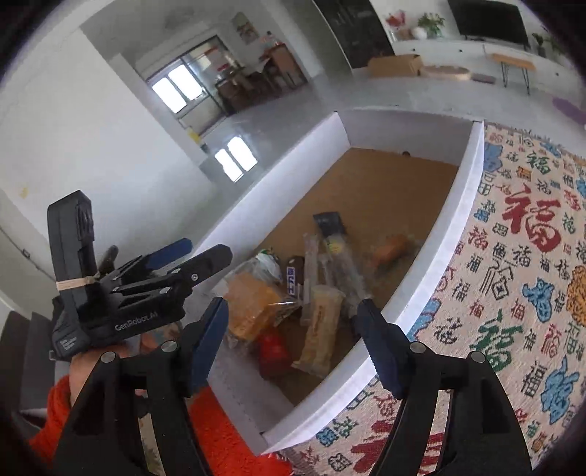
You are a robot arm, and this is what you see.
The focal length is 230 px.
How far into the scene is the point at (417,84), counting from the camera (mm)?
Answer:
1592 millimeters
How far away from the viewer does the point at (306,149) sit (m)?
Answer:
0.410 meters
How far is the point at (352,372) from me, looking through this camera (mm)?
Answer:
142 millimeters
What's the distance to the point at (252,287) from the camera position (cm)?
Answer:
27.2 centimeters
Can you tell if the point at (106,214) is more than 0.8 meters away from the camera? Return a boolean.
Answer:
True
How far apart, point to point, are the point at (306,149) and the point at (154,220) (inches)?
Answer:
67.0 inches
